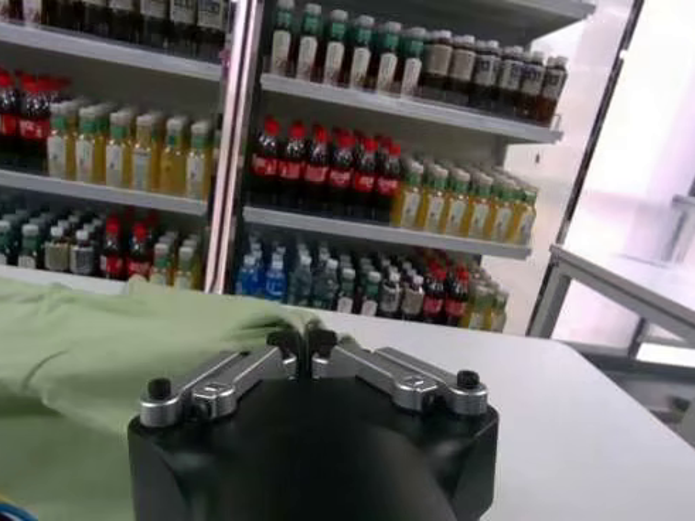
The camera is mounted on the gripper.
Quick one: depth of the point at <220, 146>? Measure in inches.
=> approximately 45.1in
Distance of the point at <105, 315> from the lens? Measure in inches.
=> approximately 17.0in
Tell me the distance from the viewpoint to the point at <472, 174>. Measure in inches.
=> approximately 56.1in
